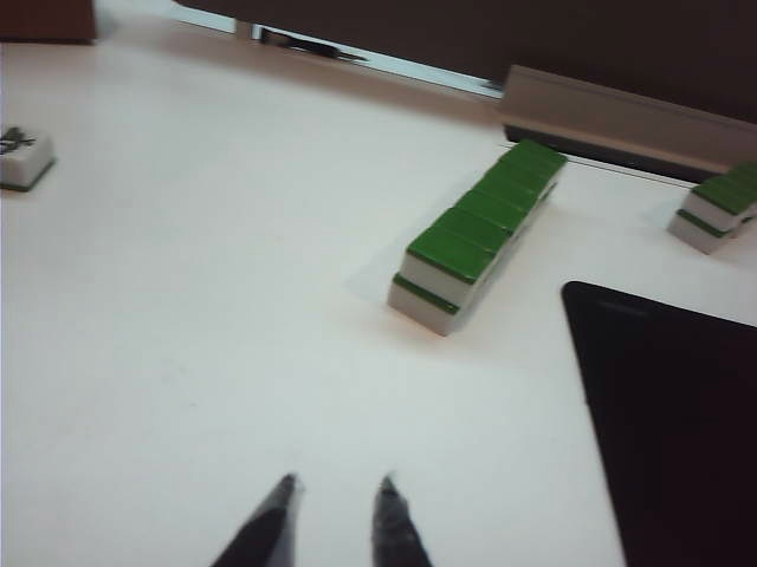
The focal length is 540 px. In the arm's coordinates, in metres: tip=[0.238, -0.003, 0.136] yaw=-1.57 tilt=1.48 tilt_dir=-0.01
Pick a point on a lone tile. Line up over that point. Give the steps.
Lone tile: pixel (24, 157)
Where the gripper would land: below the picture
Error right in the picture ≈ -0.204 m
Error up in the picture ≈ 0.248 m
Picture right, in the arm's axes = (cos(yaw), sin(yaw)) = (cos(-1.57), sin(-1.57)) = (0.001, -1.000)
Picture up, in the arm's axes = (-sin(yaw), cos(yaw)) = (1.000, 0.001)
Move = error right × picture right + error up × picture up = -0.204 × (0.001, -1.000) + 0.248 × (1.000, 0.001) = (0.248, 0.204) m
New position = tip + move = (0.238, -0.003) + (0.248, 0.204) = (0.486, 0.201) m
Length of the move = √(0.248² + 0.204²) = 0.321 m
Lined up to begin with (within 0.02 m)? 0.321 ≥ 0.02, so no
